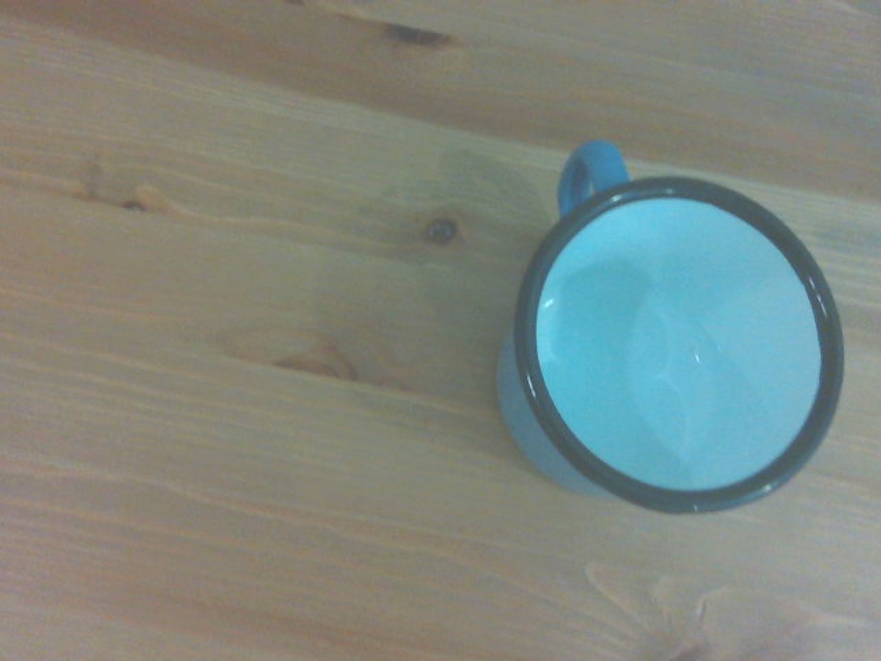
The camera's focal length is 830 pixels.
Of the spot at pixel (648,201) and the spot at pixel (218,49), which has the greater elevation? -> the spot at pixel (648,201)
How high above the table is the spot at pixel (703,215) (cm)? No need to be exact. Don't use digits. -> seven centimetres
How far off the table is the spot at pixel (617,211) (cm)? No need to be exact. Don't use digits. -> eight centimetres
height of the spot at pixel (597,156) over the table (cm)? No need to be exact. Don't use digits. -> six centimetres
